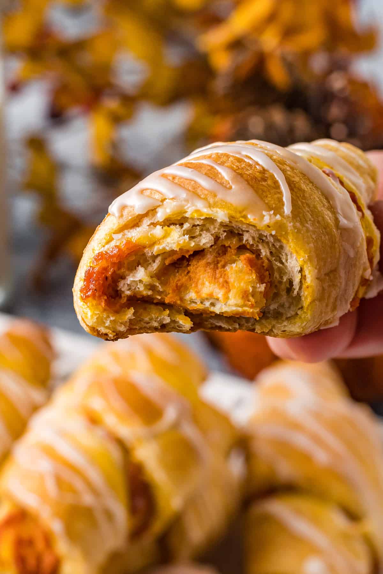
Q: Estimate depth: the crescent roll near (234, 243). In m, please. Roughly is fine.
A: approximately 0.21 metres
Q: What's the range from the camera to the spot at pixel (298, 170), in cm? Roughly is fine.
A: approximately 21 centimetres
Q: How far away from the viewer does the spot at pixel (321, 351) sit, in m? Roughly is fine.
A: approximately 0.26 metres
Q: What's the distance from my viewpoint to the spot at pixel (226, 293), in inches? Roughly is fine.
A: approximately 8 inches
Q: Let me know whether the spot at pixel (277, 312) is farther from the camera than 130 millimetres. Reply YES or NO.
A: YES
